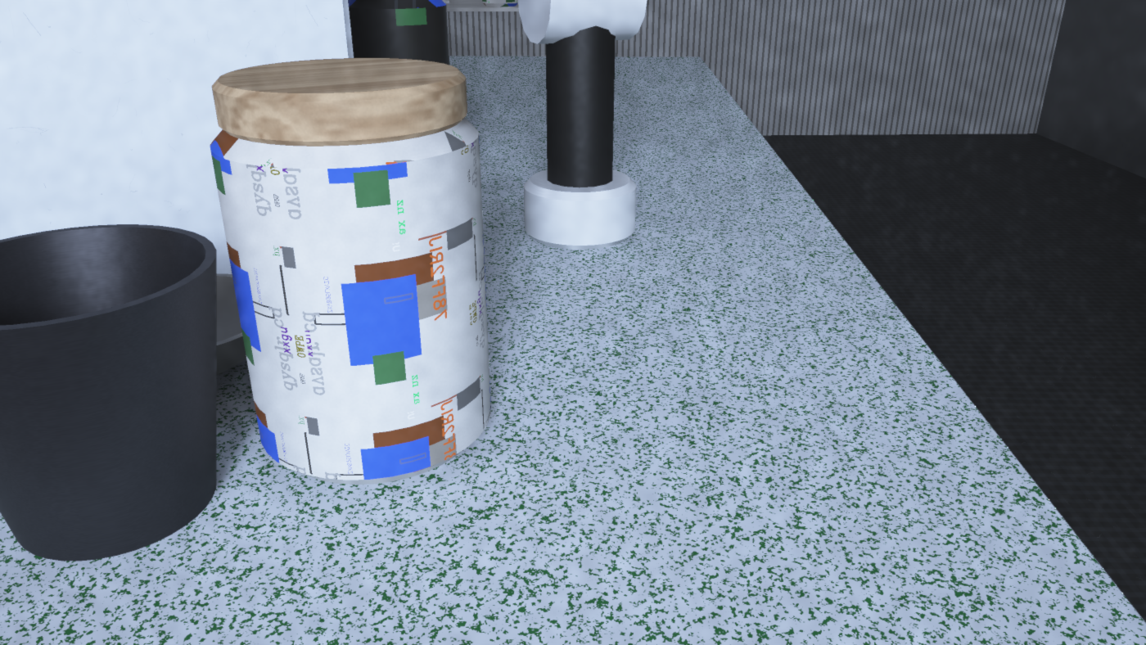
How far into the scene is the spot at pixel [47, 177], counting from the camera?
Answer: 404 mm
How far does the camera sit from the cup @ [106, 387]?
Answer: 234 mm
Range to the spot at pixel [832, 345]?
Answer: 396 mm
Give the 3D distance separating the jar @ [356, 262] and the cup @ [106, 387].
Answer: 75 mm
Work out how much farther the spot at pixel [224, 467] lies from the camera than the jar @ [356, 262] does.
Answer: 48 mm
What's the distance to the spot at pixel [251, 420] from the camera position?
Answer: 335 mm
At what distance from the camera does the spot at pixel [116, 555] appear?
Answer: 262 mm
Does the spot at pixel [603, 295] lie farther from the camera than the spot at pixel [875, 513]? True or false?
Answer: true
